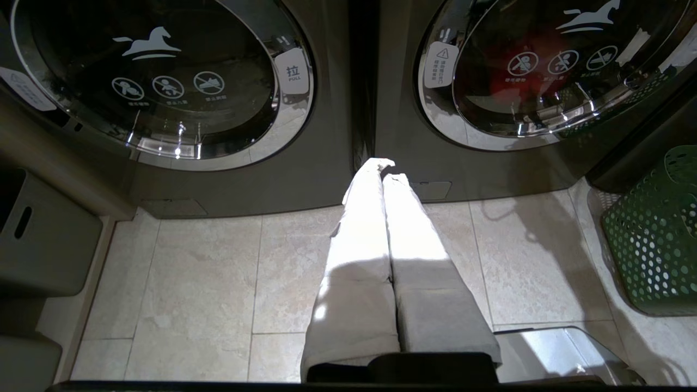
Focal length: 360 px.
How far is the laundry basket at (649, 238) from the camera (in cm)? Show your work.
Actual size ≈ 37.6 cm
Edges: (649, 173), (649, 313)
Apparent size = 313 − 173 = 140 px
Depth = focal length × actual size / apparent size = 360 × 37.6 / 140 = 96.7 cm
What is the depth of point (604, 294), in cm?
101.7
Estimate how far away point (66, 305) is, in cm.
103.7
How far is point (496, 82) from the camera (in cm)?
71.0
